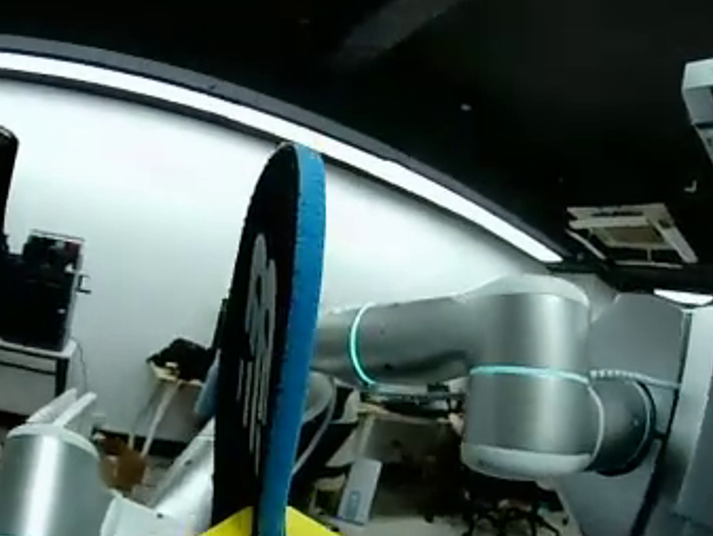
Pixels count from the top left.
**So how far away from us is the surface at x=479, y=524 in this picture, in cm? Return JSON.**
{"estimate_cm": 310.0}

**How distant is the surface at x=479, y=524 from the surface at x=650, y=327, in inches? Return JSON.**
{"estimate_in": 129.8}

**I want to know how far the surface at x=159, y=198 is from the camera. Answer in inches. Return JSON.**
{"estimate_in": 111.6}

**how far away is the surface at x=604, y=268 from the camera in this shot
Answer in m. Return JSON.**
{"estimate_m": 4.158}

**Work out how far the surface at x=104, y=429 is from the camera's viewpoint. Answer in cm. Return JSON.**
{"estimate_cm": 255.9}

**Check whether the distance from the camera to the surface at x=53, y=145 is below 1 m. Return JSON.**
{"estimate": false}

